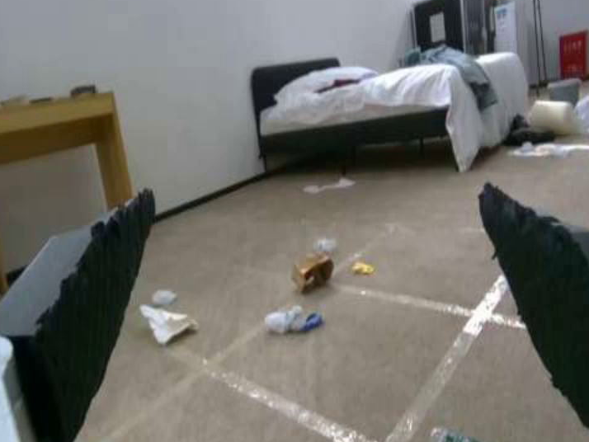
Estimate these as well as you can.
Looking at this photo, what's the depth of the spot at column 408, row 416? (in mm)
Its depth is about 885 mm.
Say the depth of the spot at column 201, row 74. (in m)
Approximately 3.551 m.
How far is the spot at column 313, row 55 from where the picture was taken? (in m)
Maybe 4.597 m.
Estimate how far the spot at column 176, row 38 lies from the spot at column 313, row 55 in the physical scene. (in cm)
Around 175.8 cm, point to point.
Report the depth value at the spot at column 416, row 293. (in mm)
Roughly 1361 mm from the viewpoint.
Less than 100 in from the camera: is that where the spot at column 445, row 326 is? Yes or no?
yes
